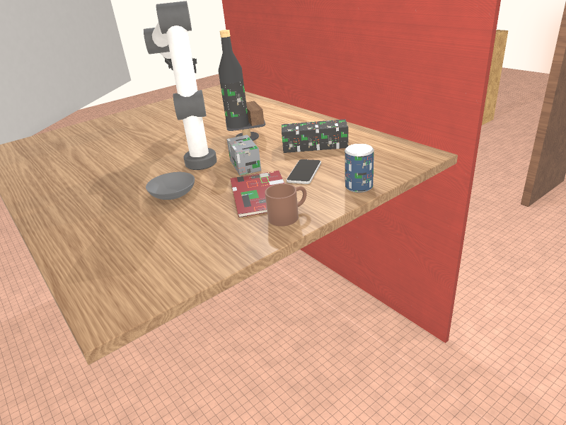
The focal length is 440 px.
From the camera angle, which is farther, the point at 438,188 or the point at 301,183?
the point at 438,188

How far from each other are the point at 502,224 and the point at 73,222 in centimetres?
217.8

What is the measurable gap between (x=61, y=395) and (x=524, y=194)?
2.53 metres

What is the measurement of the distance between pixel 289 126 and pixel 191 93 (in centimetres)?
32.8

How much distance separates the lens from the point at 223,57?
1.38 metres

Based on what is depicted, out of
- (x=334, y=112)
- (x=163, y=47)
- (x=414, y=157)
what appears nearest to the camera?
(x=414, y=157)

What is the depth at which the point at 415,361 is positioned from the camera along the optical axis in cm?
170.2

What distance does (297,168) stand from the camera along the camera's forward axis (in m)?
1.30

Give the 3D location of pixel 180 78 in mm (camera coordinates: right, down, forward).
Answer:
(-291, -380, 1260)

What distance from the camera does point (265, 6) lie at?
72.96 inches

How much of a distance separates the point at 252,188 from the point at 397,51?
0.67 metres

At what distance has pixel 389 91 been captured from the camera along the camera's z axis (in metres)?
1.51

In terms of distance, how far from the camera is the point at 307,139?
1.40m

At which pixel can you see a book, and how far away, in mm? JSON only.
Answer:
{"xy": [253, 192], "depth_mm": 1189}

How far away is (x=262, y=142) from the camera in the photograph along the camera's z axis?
1.51m

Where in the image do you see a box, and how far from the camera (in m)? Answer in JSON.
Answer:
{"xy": [244, 154], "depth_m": 1.280}

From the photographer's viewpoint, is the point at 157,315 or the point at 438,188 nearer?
the point at 157,315

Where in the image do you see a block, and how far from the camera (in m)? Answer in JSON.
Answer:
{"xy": [255, 113], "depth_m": 1.467}

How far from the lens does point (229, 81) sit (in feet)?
4.58

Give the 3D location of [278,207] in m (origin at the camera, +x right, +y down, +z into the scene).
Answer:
(-0.011, -0.012, 1.025)
